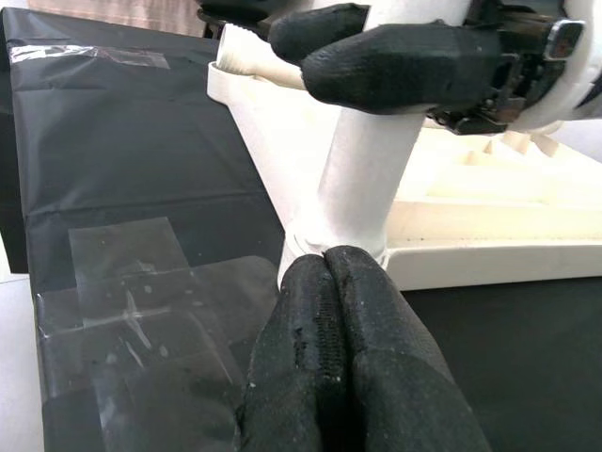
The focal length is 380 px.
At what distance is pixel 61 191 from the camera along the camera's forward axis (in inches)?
9.41

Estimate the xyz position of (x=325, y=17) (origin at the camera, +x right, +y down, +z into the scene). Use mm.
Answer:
(7, -77, 141)

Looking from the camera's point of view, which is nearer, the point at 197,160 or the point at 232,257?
the point at 232,257

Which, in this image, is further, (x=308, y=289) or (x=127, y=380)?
(x=127, y=380)

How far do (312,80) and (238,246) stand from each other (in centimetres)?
14.8

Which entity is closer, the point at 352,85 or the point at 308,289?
the point at 308,289

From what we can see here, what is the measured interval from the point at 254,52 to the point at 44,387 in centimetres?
36.7

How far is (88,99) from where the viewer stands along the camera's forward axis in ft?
1.201

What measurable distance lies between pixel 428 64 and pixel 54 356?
0.552 ft

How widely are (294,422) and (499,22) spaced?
0.412 ft

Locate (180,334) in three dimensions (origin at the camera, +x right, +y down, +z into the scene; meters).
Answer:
(-0.057, 0.049, 0.174)

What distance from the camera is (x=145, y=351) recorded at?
16.2 cm

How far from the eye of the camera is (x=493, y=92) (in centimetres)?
12.3

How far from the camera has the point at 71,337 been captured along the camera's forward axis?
0.158 metres

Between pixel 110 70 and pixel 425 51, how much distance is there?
0.447 metres

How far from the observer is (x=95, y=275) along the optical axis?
0.190 m

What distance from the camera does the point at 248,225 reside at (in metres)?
0.256

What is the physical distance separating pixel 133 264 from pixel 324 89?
15.0 centimetres

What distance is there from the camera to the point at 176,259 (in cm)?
21.5

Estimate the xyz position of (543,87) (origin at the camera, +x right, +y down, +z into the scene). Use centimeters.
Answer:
(7.8, -4.6, 12.5)

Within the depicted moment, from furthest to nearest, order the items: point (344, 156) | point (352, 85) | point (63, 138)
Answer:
1. point (63, 138)
2. point (344, 156)
3. point (352, 85)

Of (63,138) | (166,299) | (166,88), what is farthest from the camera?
(166,88)

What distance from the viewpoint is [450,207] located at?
0.751ft
